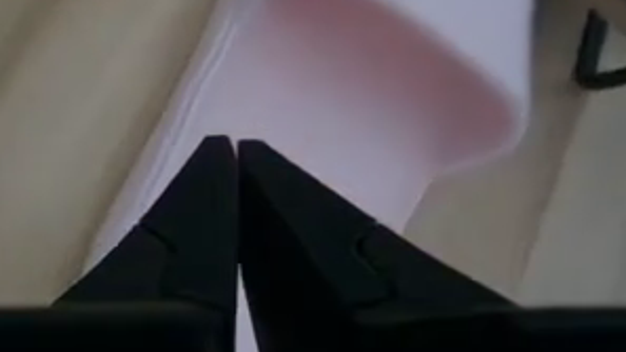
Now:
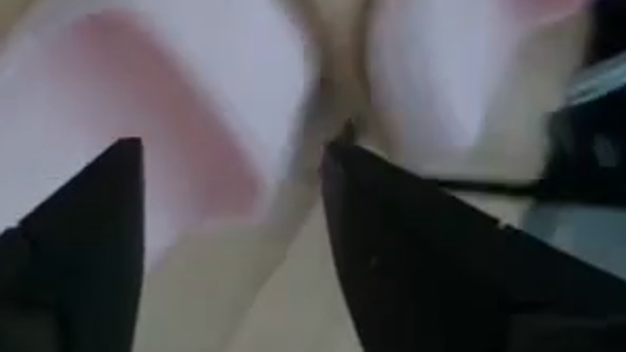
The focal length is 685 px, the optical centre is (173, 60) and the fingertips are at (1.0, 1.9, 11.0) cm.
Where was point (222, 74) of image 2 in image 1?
[434, 3]
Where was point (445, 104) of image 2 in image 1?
out of view
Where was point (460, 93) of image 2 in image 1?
out of view
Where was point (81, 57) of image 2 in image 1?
[286, 28]
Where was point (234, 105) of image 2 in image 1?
[456, 36]
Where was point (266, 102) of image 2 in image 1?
[490, 23]
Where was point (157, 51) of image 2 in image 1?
[361, 0]
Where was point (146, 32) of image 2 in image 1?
out of view
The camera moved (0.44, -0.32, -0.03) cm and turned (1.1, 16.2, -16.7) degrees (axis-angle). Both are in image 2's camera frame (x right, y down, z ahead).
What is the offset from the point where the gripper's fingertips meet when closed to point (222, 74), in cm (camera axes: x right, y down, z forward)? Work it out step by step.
Match in image 1: (434, 3)
Lens distortion: small, but the parallax is too slight for a reliable depth
Estimated depth: about 22.4 cm
Right of the camera = (x - centre x) * depth / focal length = (222 - 173) * 22.4 / 685 = 1.6 cm
Down from the camera = (y - centre y) * depth / focal length = (74 - 60) * 22.4 / 685 = 0.5 cm
From the fingertips = (right, down, depth) - fingertips = (1.6, 0.5, 22.4) - (1.0, 1.9, 11.0) = (0.6, -1.4, 11.4) cm
Between the fingers? no
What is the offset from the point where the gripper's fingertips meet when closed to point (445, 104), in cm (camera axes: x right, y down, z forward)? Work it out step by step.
Match in image 1: out of view, so can't triangulate
Estimated depth: about 28.4 cm
Right of the camera = (x - centre x) * depth / focal length = (445 - 173) * 28.4 / 685 = 11.3 cm
Down from the camera = (y - centre y) * depth / focal length = (104 - 60) * 28.4 / 685 = 1.8 cm
From the fingertips = (right, down, depth) - fingertips = (11.3, 1.8, 28.4) - (1.0, 1.9, 11.0) = (10.3, -0.1, 17.4) cm
Between the fingers? no
